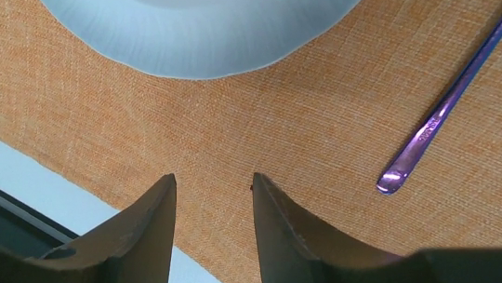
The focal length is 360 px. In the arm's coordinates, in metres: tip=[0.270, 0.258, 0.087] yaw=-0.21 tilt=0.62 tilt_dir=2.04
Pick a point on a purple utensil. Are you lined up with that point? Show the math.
Purple utensil: at (443, 111)
Where the gripper would land if lowered vertically: (264, 126)
Gap right in the image ~ 0.085 m
Gap up in the image ~ 0.021 m
Image right, in the arm's axes = (cos(yaw), sin(yaw)) = (cos(-0.21), sin(-0.21)) = (0.978, -0.208)
Image up, in the arm's axes = (-sin(yaw), cos(yaw)) = (0.208, 0.978)
Move = gap right * image right + gap up * image up = 0.085 * (0.978, -0.208) + 0.021 * (0.208, 0.978) = (0.087, 0.003) m
Goal = tip + move = (0.270, 0.258) + (0.087, 0.003) = (0.357, 0.261) m
Distance to move = sqrt(0.087**2 + 0.003**2) = 0.087 m
Lined up (within 0.02 m)? 0.087 >= 0.02, so no
